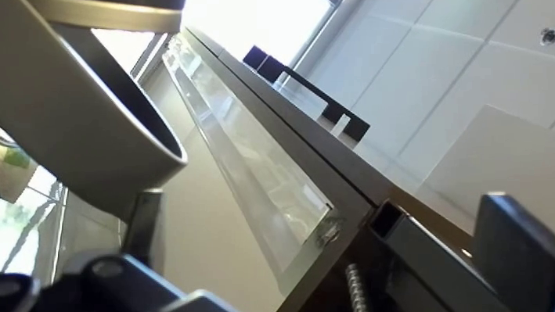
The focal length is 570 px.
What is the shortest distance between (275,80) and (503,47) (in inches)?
74.88

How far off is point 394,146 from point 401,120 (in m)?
0.148

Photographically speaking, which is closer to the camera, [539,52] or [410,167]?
[539,52]

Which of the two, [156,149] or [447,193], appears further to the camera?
[447,193]

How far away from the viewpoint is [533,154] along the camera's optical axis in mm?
1803

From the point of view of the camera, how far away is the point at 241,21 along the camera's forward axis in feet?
13.386

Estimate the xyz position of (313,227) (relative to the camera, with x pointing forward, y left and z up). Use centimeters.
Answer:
(46.5, -2.8, -5.7)

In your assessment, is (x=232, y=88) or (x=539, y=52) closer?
(x=232, y=88)

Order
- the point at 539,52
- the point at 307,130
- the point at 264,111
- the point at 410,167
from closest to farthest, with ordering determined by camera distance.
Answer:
the point at 307,130
the point at 264,111
the point at 539,52
the point at 410,167

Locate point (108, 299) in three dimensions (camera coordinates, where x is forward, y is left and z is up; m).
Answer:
(0.103, 0.031, -0.026)

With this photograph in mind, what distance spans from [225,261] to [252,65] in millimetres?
479

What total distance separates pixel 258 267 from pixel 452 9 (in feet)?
9.118

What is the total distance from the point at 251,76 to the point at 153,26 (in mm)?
565

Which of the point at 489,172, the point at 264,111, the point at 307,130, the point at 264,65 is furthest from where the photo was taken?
the point at 489,172

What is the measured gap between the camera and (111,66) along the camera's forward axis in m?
0.280

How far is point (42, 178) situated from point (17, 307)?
928 mm

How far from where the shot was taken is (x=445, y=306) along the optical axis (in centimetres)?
32.5

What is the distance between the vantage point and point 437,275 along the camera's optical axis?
334mm

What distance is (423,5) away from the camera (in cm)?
326.6

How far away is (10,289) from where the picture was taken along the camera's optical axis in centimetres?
10.0

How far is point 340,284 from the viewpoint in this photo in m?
0.408

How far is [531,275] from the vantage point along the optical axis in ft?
0.461

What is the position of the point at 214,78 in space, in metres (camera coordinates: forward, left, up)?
(0.910, 0.101, 0.124)
